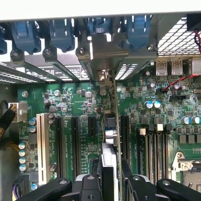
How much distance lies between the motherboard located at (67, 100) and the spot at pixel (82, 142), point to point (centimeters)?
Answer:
5.7 cm
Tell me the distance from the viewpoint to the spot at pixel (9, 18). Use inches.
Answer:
2.3 in
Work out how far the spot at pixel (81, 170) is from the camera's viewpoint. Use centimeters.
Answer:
20.8 cm
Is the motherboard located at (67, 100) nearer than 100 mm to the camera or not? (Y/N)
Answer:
N
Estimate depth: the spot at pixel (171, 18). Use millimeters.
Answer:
95 mm
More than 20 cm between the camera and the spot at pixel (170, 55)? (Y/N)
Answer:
N
